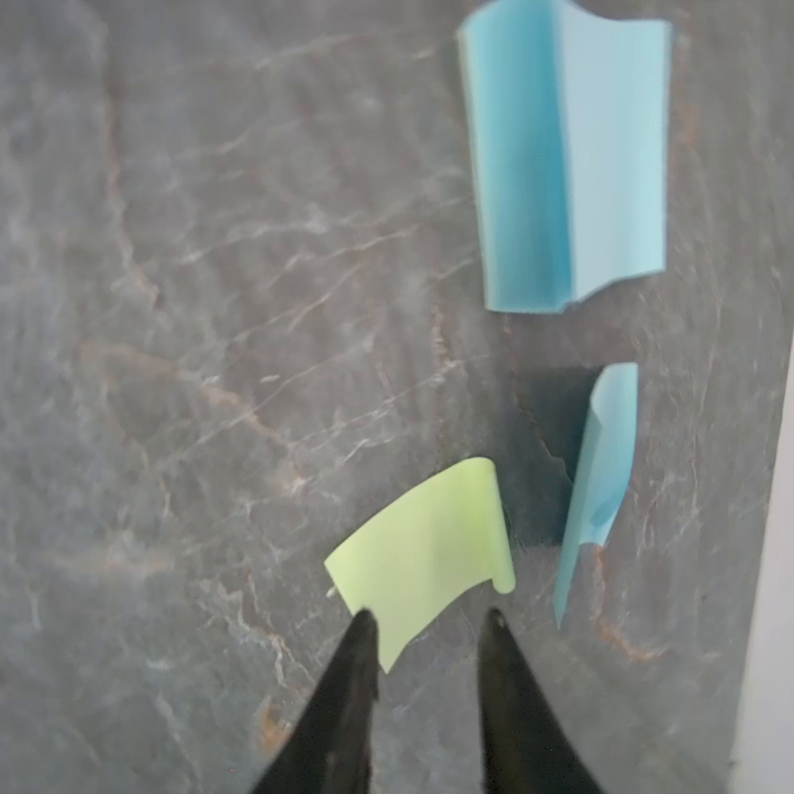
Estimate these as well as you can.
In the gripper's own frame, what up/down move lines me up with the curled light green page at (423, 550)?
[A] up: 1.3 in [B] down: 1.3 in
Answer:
B
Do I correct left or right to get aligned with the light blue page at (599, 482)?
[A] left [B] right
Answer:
B
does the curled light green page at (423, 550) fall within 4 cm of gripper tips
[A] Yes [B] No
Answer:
B
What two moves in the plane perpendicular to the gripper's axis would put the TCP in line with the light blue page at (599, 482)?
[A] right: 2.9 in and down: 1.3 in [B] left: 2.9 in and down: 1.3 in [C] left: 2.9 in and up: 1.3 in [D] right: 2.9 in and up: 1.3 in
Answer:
A
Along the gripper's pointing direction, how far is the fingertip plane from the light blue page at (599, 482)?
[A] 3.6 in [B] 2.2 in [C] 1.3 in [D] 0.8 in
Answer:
A
